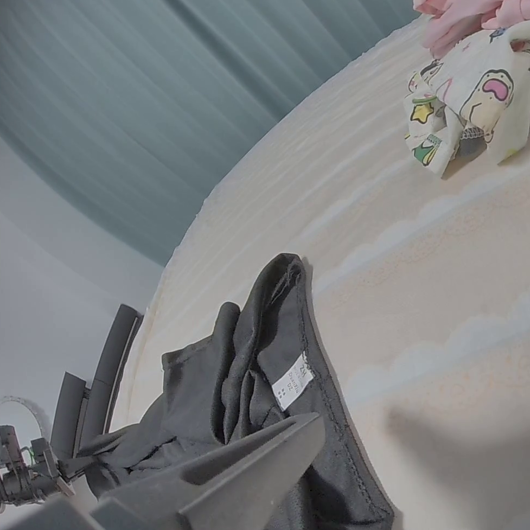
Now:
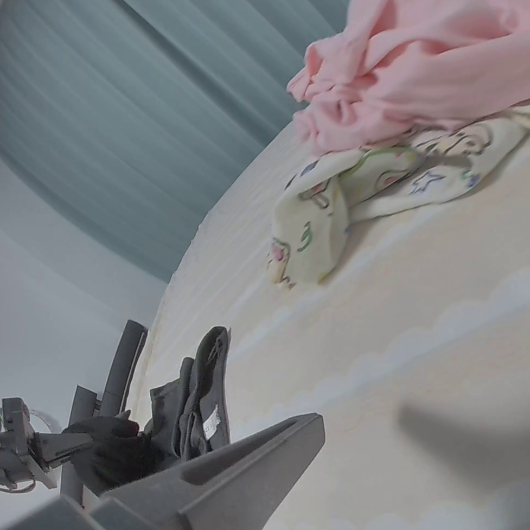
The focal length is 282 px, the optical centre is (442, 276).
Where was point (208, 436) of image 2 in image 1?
[286, 402]
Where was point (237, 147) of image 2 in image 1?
[252, 125]
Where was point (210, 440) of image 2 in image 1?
[286, 412]
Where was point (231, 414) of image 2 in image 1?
[337, 361]
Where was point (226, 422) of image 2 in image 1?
[329, 375]
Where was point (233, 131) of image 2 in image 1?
[250, 107]
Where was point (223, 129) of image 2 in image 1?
[239, 105]
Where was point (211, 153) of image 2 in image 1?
[224, 129]
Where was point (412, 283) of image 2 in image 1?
out of view
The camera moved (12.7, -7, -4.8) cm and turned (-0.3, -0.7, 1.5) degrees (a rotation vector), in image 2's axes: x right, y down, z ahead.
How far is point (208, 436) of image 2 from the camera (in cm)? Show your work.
In image 1: (286, 402)
Lens distortion: too large to triangulate
Depth ≈ 19.0 cm
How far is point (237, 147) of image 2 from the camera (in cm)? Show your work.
In image 1: (252, 125)
Lens distortion: too large to triangulate
Depth ≈ 127.2 cm
